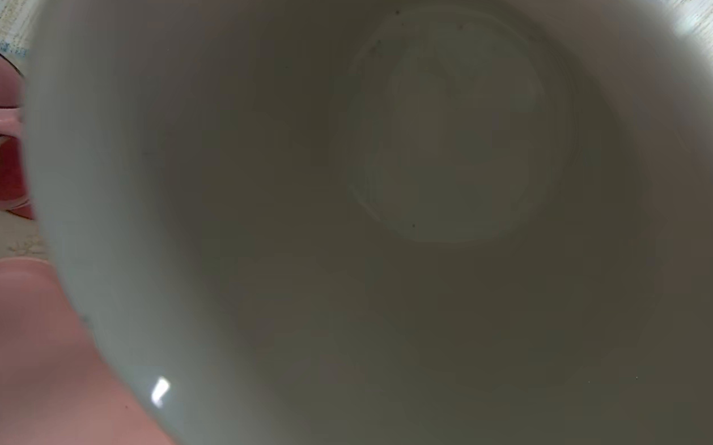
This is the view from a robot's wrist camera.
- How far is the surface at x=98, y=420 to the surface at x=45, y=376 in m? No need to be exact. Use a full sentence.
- The real-world distance between the surface at x=98, y=420 and the surface at x=45, y=376 is approximately 0.05 metres.
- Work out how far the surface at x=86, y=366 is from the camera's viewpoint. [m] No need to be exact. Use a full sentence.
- Along the camera's viewing axis, the surface at x=86, y=366 is 0.31 metres out.
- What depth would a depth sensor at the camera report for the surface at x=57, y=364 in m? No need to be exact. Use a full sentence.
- Looking through the camera, the surface at x=57, y=364 is about 0.30 metres away.
